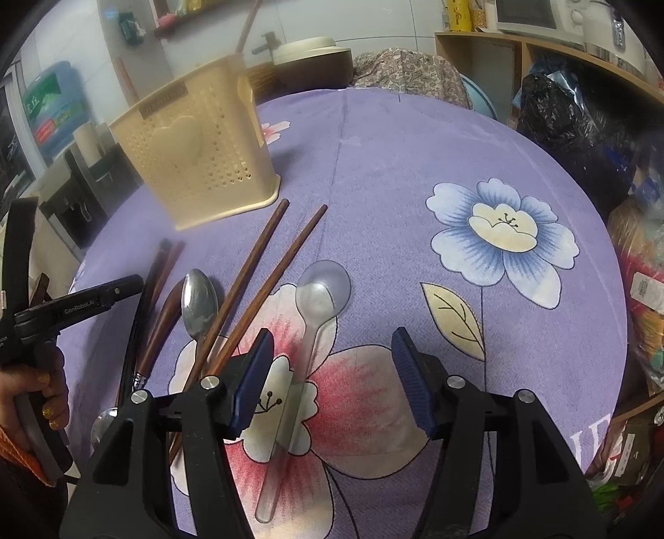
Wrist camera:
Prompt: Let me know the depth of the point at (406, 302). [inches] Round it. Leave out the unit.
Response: 6

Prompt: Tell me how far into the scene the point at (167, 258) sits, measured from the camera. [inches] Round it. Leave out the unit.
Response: 9

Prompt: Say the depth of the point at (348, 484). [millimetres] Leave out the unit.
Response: 90

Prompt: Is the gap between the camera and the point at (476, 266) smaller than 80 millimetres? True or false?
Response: False.

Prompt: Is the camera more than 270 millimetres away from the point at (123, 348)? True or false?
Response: False.

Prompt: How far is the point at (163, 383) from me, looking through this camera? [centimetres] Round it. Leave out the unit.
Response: 14

